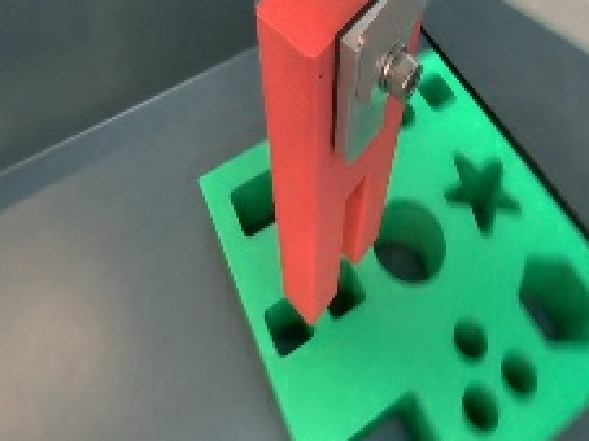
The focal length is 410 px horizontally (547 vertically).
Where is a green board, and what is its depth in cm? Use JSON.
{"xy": [481, 322], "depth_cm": 26.0}
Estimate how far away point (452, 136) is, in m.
0.325
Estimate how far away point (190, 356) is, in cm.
30.0
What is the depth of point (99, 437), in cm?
27.6
